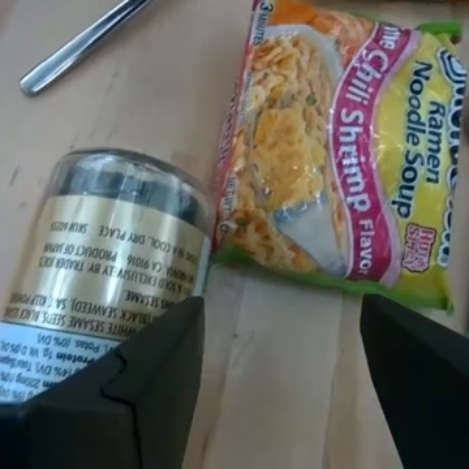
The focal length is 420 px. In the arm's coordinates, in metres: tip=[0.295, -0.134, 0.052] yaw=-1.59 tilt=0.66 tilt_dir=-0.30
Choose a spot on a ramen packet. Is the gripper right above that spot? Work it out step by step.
Ramen packet: pixel (339, 150)
Where the gripper would land: (238, 329)
Gap right in the picture ≈ 0.034 m
Gap up in the picture ≈ 0.067 m
Picture right, in the arm's axes = (cos(yaw), sin(yaw)) = (cos(-1.59), sin(-1.59)) = (-0.019, -1.000)
Picture up, in the arm's axes = (-sin(yaw), cos(yaw)) = (1.000, -0.019)
Move = gap right × picture right + gap up × picture up = 0.034 × (-0.019, -1.000) + 0.067 × (1.000, -0.019) = (0.066, -0.035) m
New position = tip + move = (0.295, -0.134) + (0.066, -0.035) = (0.361, -0.169) m
Distance to move = √(0.066² + (-0.035)²) = 0.075 m
Lined up (within 0.02 m)? 0.075 ≥ 0.02, so no
